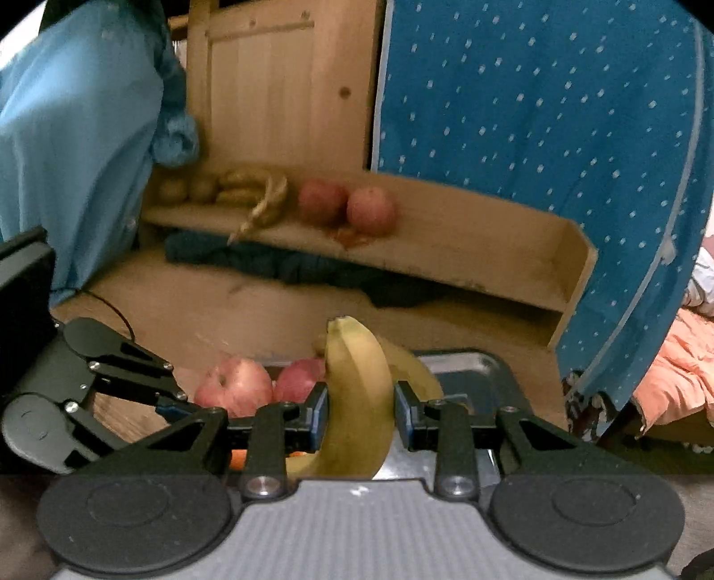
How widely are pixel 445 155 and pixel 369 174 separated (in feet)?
0.35

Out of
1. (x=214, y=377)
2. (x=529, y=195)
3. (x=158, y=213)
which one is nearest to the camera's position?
(x=214, y=377)

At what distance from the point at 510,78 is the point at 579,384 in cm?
48.6

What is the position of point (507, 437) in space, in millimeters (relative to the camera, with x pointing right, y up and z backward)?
(38, -33, -74)

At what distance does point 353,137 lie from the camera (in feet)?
1.36

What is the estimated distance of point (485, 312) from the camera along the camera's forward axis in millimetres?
414

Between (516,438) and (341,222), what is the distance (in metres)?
0.39

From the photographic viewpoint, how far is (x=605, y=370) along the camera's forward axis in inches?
16.52

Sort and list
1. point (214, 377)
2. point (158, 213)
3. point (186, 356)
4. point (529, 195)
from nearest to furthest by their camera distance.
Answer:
point (214, 377) → point (186, 356) → point (529, 195) → point (158, 213)

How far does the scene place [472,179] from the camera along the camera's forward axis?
409mm

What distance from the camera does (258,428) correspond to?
0.08 metres

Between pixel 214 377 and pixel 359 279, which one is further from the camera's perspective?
pixel 359 279

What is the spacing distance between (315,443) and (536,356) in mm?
342

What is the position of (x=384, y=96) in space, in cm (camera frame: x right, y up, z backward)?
(3.4, 28.4, -37.4)

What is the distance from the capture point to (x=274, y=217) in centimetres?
42.4

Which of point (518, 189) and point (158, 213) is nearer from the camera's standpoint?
point (518, 189)

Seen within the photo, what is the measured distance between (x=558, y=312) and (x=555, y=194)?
15.9 centimetres

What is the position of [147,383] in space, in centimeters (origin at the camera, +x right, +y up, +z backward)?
(-13.3, -4.7, -17.4)

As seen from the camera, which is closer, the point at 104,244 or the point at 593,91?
the point at 593,91

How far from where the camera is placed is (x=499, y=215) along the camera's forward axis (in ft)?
1.31

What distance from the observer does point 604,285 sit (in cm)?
37.1

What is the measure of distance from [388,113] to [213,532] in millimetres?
463

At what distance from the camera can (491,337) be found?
378mm
